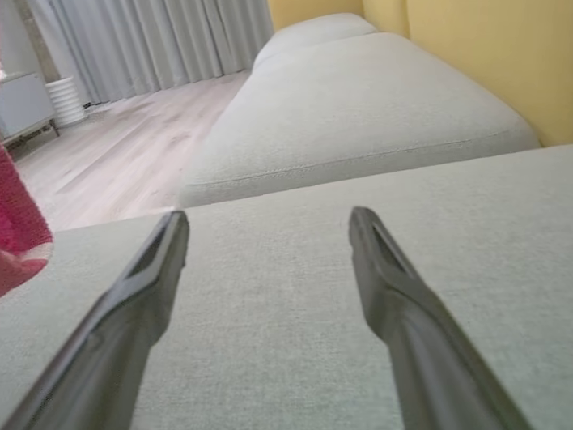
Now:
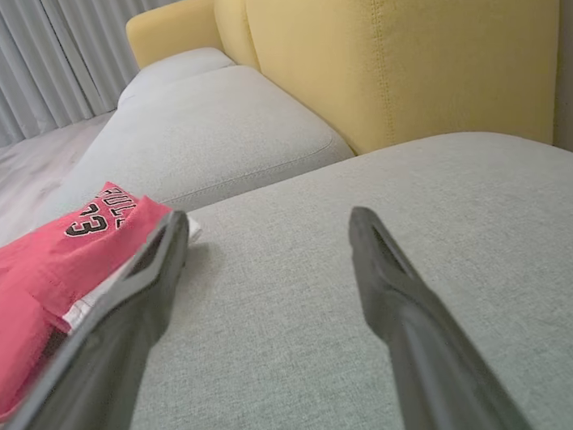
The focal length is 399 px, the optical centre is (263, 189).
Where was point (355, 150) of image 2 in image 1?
[542, 139]
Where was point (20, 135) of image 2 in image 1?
[157, 86]
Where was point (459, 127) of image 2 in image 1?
out of view
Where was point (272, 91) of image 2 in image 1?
[433, 62]
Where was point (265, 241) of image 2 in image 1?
[468, 227]
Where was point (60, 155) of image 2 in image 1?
[190, 108]
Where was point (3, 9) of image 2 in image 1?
out of view
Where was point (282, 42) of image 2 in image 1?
[453, 7]
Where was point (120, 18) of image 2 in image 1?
out of view
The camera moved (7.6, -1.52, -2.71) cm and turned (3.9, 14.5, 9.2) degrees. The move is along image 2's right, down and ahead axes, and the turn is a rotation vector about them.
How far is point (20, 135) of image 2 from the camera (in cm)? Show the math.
Match in image 1: (157, 86)
Lens distortion: small
Without the rotation = (157, 86) rotated by (-3.9, -14.5, -9.2) degrees = (26, 133)
Parallax in x = 26 - 20 = 6 px, too small to triangulate
Estimated depth ≈ 347.4 cm
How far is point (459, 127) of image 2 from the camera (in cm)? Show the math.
Match in image 1: out of view, so can't triangulate
Estimated depth ≈ 58.9 cm
